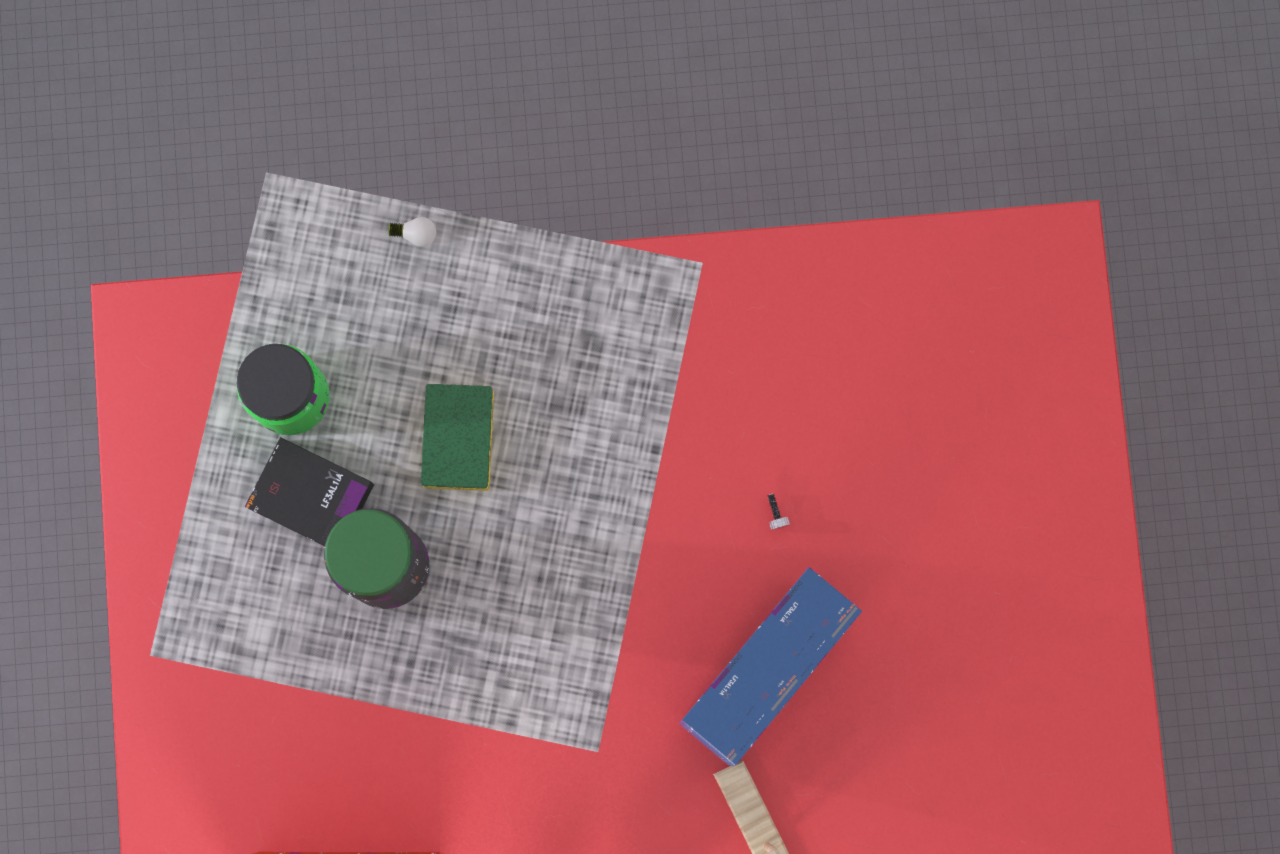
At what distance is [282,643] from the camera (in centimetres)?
220.6

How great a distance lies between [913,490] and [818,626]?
0.264 m

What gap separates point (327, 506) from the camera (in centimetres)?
219.6

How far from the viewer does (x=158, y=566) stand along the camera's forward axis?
2.217m

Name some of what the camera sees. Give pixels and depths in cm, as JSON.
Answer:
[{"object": "bulb", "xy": [415, 231], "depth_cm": 223.2}, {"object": "sponge", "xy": [457, 437], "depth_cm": 220.5}]

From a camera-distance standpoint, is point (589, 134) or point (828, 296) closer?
point (828, 296)

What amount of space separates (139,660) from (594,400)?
1.610ft

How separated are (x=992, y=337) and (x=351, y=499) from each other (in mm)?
625

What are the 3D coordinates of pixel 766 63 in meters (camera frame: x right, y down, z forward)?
(0.167, -0.479, 3.105)

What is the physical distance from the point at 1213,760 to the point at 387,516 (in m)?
1.353

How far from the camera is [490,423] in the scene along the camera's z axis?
86.90 inches

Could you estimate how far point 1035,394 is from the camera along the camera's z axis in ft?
7.331

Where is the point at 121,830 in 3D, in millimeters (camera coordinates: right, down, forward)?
(-480, 374, 2183)

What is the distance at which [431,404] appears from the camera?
2209mm

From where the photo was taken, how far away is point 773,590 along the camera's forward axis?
2210mm

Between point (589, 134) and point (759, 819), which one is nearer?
point (759, 819)

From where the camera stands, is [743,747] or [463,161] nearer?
[743,747]

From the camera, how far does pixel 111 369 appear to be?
7.360 feet
